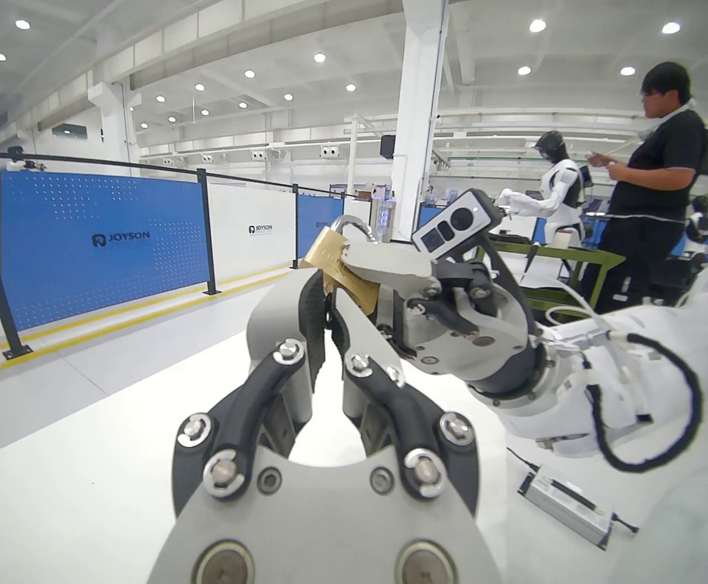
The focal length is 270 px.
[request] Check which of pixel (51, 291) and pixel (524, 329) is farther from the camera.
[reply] pixel (51, 291)
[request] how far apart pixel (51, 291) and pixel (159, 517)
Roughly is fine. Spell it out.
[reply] two hundred eight centimetres
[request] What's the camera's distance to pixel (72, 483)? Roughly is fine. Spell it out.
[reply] twenty-eight centimetres
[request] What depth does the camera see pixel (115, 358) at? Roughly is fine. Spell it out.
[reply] one hundred fifty-two centimetres
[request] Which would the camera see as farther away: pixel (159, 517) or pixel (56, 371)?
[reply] pixel (56, 371)
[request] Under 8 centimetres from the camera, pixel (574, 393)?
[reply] no
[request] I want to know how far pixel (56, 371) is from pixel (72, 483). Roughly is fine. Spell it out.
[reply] one hundred sixty-one centimetres
